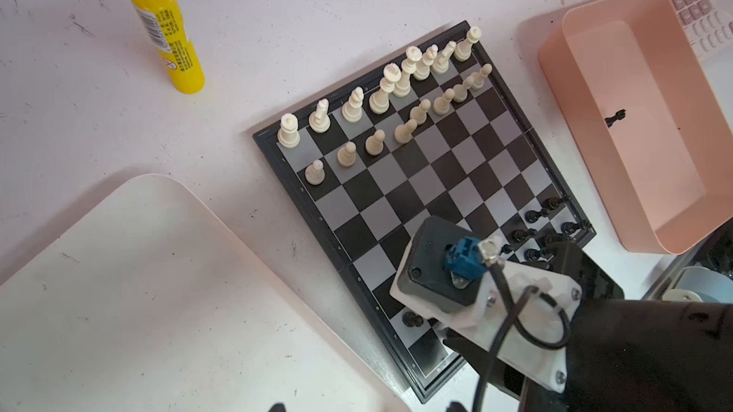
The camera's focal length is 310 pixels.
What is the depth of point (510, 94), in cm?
32.3
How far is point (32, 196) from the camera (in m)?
0.23
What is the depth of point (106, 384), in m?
0.22
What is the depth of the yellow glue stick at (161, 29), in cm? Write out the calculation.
Physical size ≈ 2.4 cm
Edges: (149, 36), (182, 19)
Size in pixels = √((182 − 149)² + (36 − 19)²) = 37 px
Depth = focal length × physical size ÷ size in pixels = 310 × 2.4 ÷ 37 = 20.1 cm
